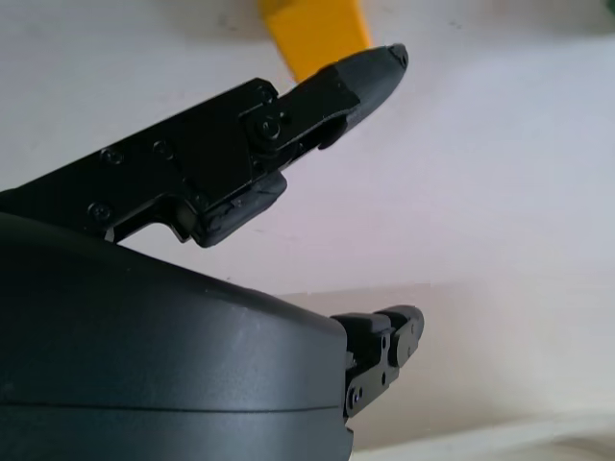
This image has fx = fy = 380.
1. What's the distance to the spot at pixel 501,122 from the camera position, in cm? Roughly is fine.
30
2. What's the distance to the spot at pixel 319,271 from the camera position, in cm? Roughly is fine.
45
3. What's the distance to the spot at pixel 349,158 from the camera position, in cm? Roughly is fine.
31
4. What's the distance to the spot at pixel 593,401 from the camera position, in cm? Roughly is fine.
62
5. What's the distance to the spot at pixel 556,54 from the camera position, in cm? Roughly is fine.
26
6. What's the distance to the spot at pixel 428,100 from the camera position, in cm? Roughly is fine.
28
